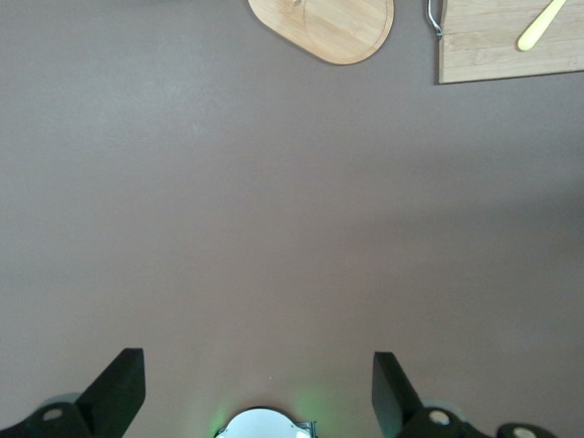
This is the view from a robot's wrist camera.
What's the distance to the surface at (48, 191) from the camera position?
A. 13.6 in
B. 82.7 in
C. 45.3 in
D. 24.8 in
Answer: D. 24.8 in
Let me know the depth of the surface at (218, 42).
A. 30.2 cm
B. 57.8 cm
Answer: B. 57.8 cm
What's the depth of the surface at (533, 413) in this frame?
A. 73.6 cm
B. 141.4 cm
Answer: A. 73.6 cm
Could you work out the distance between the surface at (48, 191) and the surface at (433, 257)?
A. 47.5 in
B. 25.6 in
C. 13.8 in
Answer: B. 25.6 in
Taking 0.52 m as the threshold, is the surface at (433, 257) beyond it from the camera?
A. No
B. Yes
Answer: B. Yes
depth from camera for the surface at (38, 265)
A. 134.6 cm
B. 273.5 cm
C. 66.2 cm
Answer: C. 66.2 cm
